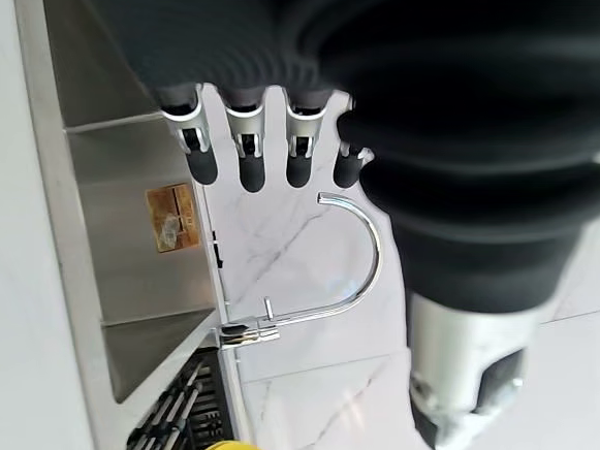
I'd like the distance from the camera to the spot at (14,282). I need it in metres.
0.145

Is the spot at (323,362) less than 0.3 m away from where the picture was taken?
no

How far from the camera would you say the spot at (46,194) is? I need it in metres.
0.180

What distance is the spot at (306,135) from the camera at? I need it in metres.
0.153

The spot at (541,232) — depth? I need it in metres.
0.051

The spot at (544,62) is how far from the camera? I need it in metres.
0.044

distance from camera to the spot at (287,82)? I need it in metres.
0.074

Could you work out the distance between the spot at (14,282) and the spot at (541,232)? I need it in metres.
0.195

